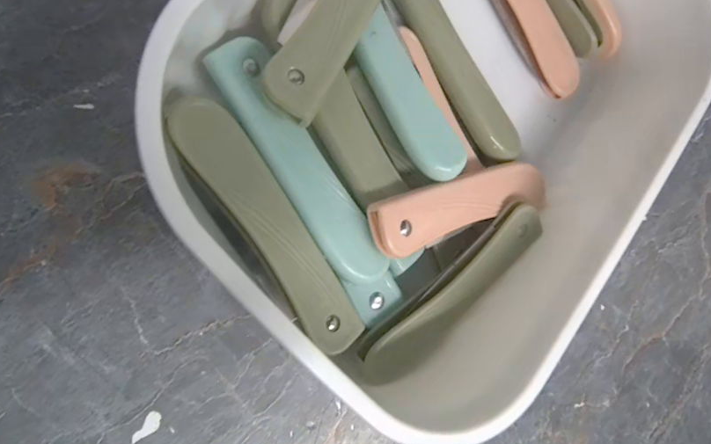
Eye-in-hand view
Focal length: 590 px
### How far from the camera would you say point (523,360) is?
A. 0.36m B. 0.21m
B

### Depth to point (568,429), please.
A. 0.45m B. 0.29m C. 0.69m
B

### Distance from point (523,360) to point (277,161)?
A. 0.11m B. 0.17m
A

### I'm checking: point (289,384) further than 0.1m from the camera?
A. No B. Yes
B

